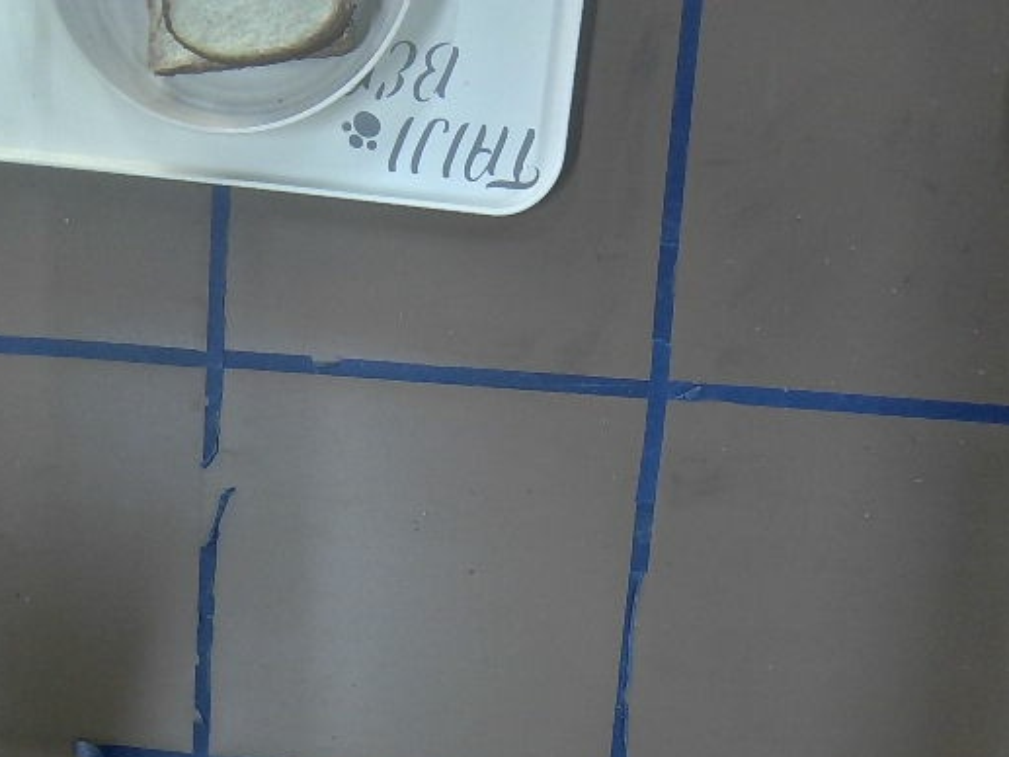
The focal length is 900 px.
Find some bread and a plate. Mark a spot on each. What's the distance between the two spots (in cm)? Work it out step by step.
Bread: at (225, 30), depth ≈ 44.6 cm
Plate: at (274, 96), depth ≈ 48.4 cm
Difference in the image plane ≈ 2.3 cm
Depth difference = 48.4 - 44.6 = 3.8 cm
Straight-line distance = √(difference in the image plane² + depth difference²) = √(2.3² + 3.8²) = 4.4 cm
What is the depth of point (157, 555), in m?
0.521
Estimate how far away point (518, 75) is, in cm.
47.3
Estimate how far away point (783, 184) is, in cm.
47.2
